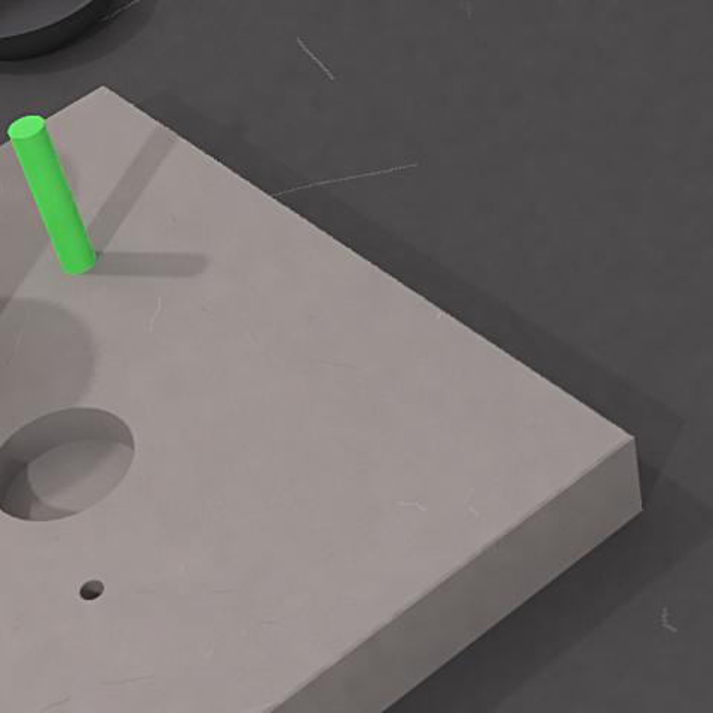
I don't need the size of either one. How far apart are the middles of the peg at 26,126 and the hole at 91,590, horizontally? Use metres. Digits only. 0.095
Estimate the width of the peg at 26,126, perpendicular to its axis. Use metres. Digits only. 0.008
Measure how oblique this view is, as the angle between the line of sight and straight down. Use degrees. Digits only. 48
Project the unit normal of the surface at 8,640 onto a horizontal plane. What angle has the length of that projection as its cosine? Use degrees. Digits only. 90
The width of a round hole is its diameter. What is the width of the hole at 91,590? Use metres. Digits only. 0.005
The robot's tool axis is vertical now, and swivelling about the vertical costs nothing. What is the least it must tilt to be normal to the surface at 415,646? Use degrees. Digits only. 90
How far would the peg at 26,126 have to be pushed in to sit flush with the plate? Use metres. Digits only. 0.037
